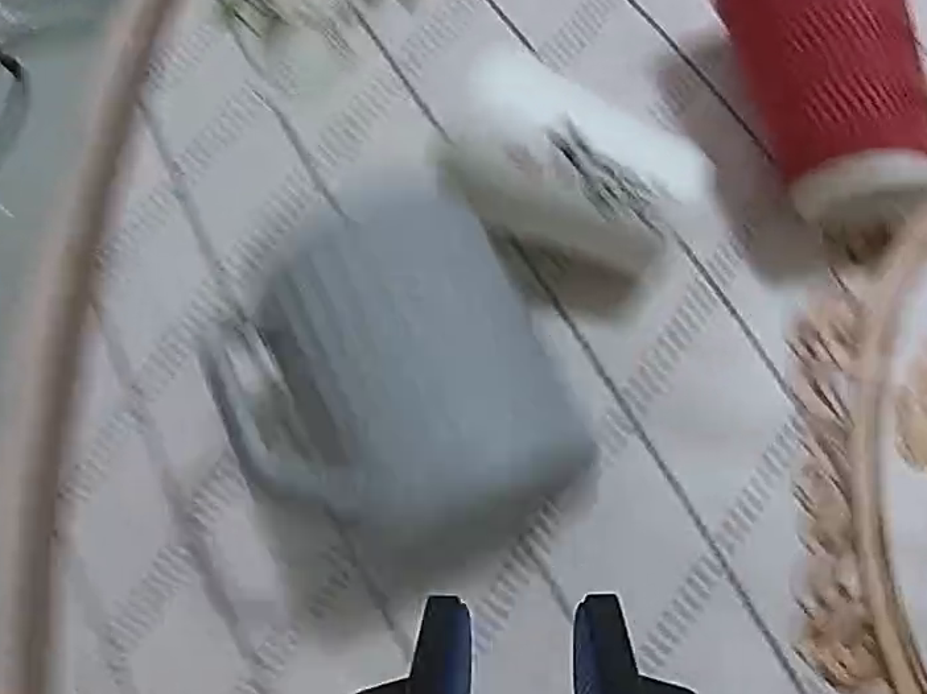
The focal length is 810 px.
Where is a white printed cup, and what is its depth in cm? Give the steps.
Location: (576, 166)
Opposite edges: (451, 112), (668, 228)
Span in the image = sqrt((668 - 451)^2 + (228 - 112)^2) = 246 px
Actual span ≈ 8.5 cm
Distance from the camera = focal length * actual span / span in the image = 810 * 8.5 / 246 = 28.0 cm
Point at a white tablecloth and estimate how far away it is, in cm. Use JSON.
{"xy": [774, 463], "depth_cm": 29.4}
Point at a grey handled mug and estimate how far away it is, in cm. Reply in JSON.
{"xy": [398, 371], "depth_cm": 24.5}
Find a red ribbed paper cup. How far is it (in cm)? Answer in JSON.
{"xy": [833, 67], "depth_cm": 26.4}
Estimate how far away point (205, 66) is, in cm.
36.2
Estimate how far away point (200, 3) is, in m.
0.38
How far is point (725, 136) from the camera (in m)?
0.33
